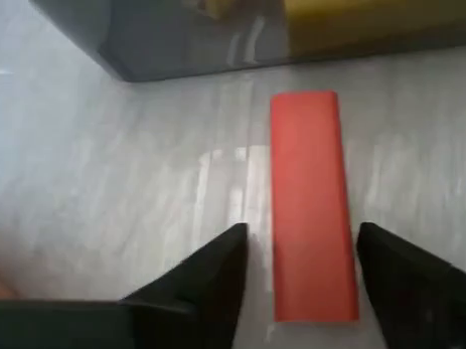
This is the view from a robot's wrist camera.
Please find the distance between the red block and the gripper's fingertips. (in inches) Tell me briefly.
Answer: The red block is 0.8 in away.
